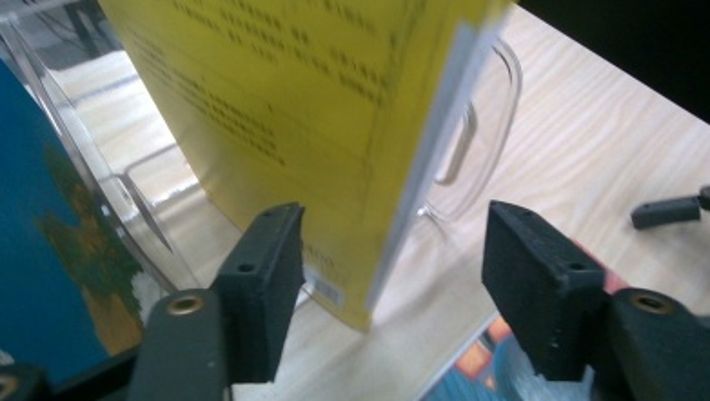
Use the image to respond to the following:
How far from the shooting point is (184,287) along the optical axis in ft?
0.80

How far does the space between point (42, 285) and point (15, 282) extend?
0.043ft

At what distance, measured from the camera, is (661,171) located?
0.34m

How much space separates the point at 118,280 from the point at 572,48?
46.4 centimetres

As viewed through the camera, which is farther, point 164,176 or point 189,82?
point 164,176

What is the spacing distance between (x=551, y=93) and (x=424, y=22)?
0.35m

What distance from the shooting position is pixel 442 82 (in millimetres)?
83

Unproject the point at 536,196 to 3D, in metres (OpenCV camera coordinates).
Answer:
(0.143, -0.003, 0.310)

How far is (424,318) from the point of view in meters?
0.25

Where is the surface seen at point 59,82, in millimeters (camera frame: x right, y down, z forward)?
(-243, -97, 324)

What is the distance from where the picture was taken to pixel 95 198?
211mm

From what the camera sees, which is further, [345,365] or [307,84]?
[345,365]

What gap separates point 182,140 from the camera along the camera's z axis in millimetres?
215

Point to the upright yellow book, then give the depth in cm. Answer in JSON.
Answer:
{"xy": [335, 107], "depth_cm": 10.9}

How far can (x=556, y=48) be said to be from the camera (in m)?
0.42

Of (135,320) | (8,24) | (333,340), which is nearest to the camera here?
(8,24)

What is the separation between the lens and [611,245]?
0.29 m

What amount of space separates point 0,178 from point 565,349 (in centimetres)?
18.5
